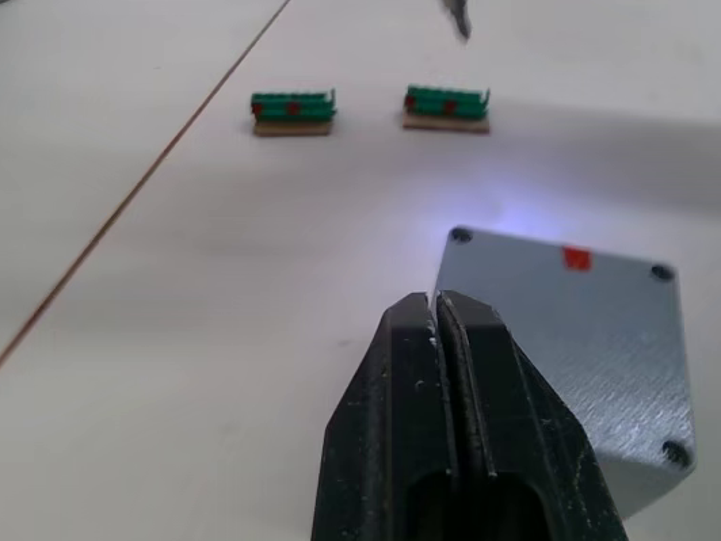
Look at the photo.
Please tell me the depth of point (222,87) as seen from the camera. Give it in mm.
~333 millimetres
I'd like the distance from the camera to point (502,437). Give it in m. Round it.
~0.06 metres
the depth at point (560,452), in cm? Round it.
~6 centimetres
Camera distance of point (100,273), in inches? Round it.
~10 inches
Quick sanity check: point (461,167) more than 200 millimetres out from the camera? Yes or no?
yes
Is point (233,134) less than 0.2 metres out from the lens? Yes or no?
no
